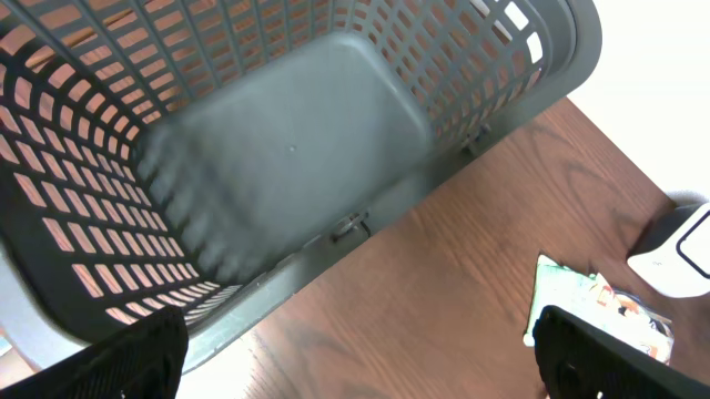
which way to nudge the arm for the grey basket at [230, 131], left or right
Left

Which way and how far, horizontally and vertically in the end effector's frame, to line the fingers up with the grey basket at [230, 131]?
174 millimeters to the left; 59 millimeters down

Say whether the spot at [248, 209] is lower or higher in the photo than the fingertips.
Higher

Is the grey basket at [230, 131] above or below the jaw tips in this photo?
Above

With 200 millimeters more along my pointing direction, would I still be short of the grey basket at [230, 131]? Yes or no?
Yes

